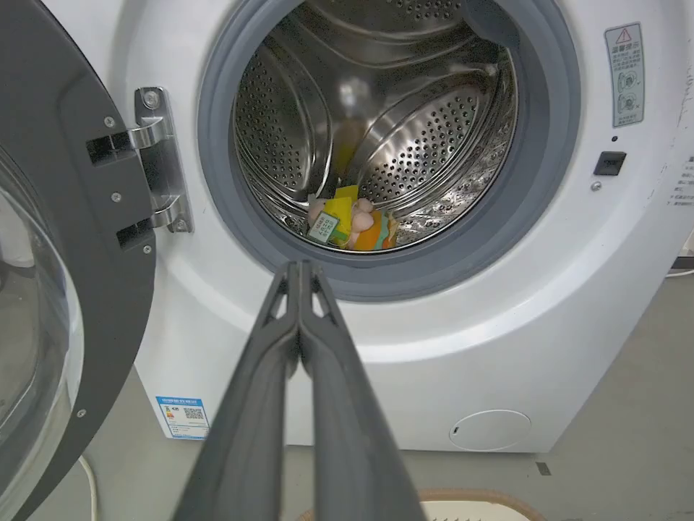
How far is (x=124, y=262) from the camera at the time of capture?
0.284 m

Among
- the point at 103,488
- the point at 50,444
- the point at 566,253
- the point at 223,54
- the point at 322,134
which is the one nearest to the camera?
the point at 50,444

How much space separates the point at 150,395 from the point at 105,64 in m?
0.432

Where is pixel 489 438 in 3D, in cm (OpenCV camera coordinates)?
(20.8, 26.4, 55.1)

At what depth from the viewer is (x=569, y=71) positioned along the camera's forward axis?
293 mm

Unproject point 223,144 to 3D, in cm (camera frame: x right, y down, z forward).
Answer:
(-11.4, -10.7, 31.3)

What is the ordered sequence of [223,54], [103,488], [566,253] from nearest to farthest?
[223,54]
[566,253]
[103,488]

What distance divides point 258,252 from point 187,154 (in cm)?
12.3

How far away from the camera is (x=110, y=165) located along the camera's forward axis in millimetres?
251

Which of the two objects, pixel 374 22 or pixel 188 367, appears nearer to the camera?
pixel 188 367

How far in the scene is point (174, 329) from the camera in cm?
41.3

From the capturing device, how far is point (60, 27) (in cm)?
19.8

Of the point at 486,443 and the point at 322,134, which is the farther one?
the point at 322,134

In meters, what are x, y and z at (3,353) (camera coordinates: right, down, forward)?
(-0.253, 0.069, 0.229)

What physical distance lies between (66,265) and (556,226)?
44.0cm

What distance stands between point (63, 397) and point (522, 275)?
427mm

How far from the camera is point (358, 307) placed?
0.427 meters

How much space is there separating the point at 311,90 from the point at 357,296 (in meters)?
0.428

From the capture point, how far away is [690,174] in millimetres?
327

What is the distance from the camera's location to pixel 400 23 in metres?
0.594

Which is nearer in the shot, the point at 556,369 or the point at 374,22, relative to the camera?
the point at 556,369

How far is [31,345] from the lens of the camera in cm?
23.9

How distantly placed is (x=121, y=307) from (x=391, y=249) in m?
0.324
